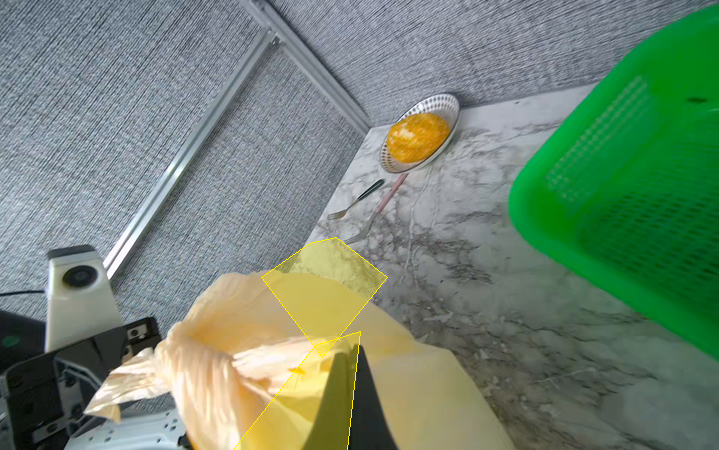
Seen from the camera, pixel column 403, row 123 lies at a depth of 56 cm.
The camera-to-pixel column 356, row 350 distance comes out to 9 cm.
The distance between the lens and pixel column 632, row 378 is 23 cm.
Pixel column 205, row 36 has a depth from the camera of 64 cm.
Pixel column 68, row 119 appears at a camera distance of 54 cm.
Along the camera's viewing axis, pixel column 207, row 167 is 68 cm out.
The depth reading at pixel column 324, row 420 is 6 cm.
